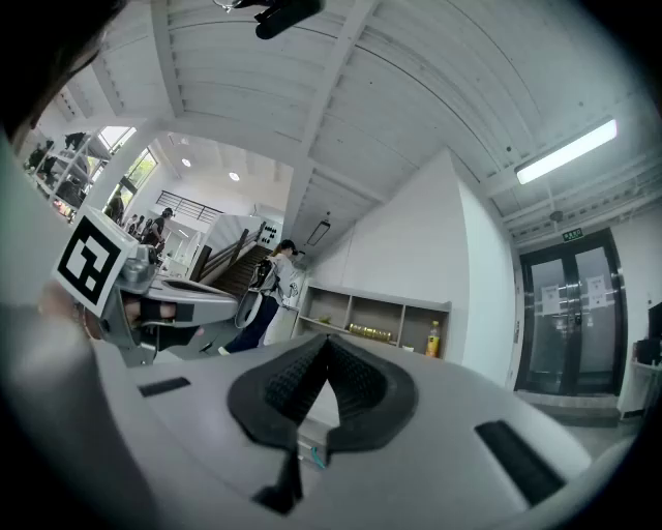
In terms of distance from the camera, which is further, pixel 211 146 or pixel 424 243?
pixel 211 146

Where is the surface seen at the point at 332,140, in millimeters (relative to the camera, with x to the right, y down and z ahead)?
(11, -1364, 1514)

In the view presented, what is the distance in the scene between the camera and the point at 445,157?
1.15 m

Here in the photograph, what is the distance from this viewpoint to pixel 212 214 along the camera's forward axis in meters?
5.21

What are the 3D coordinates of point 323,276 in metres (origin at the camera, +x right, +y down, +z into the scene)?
(-0.198, 0.389, 3.656)

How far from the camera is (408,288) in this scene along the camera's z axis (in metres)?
1.19

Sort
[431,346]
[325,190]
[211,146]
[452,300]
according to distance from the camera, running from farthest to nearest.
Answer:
[211,146] > [325,190] > [452,300] > [431,346]

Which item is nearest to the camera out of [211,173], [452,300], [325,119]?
[452,300]

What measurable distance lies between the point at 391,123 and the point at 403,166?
0.53 m

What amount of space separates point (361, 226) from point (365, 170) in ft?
3.18

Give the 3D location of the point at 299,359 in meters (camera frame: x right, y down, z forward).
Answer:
(-0.017, 0.054, 0.075)

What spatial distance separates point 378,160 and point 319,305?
1.71 metres

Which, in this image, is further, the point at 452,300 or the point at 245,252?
the point at 245,252

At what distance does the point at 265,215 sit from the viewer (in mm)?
6614

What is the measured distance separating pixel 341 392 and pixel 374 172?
84.55 inches

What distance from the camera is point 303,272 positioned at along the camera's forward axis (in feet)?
18.37

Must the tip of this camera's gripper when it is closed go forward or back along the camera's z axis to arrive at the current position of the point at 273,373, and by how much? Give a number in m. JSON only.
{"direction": "back", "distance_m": 0.048}

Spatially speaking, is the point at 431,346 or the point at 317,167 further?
the point at 317,167

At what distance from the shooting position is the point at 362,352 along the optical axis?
3.18 inches

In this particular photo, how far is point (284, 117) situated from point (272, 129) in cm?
24.7

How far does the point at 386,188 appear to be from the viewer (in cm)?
194.9

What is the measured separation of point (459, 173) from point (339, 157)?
52.40 inches

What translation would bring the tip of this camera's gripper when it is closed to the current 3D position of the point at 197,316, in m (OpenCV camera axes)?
(-0.116, -0.002, 0.006)

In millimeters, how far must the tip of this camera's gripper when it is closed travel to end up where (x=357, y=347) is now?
29

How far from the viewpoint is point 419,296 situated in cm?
105.4

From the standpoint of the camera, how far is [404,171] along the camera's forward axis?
1.63 meters

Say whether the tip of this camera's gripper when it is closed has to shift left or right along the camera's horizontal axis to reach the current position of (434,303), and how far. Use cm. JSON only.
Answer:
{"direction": "right", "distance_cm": 58.2}
